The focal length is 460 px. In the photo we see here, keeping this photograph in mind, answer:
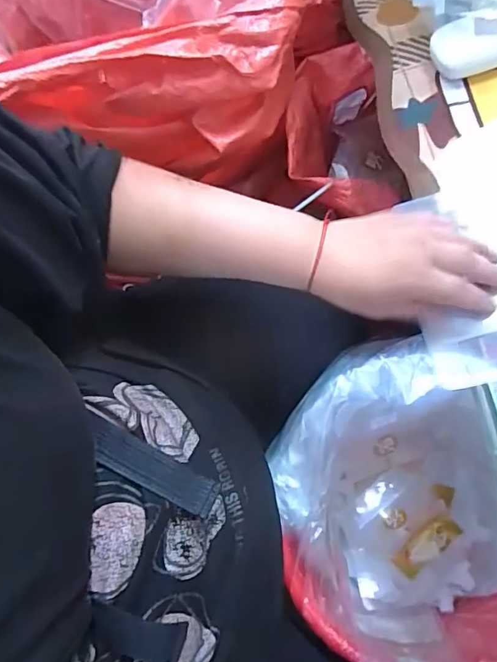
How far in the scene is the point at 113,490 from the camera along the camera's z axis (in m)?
0.301

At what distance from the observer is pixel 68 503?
0.234 metres

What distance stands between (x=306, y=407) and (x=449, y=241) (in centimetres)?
27.4

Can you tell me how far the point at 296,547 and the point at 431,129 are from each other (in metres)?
0.465

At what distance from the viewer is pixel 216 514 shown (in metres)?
0.346

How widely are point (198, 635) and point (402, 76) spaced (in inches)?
20.58

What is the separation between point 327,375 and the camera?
0.565 metres

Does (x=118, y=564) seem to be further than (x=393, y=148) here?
No

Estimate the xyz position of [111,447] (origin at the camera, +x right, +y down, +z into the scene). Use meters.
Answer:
(-0.086, 0.077, 0.315)

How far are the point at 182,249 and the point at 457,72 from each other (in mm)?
330

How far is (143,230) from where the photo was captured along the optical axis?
384 millimetres

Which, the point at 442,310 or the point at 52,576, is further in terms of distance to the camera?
the point at 442,310

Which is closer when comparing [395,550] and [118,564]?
[118,564]

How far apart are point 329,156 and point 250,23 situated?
27.5 centimetres

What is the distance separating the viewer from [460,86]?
17.52 inches

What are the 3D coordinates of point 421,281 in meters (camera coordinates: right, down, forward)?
(0.140, -0.039, 0.353)

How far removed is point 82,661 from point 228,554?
127 millimetres

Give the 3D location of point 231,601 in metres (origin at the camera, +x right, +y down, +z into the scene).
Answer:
(-0.010, 0.198, 0.338)

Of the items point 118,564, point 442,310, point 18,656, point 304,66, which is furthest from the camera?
point 304,66

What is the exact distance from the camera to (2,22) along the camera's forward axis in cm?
56.2

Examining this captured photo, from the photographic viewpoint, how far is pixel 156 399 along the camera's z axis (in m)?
0.374

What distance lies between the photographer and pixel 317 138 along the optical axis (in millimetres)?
654

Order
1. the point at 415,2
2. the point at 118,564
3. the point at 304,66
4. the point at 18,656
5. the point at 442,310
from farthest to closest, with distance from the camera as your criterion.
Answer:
the point at 304,66 → the point at 415,2 → the point at 442,310 → the point at 118,564 → the point at 18,656
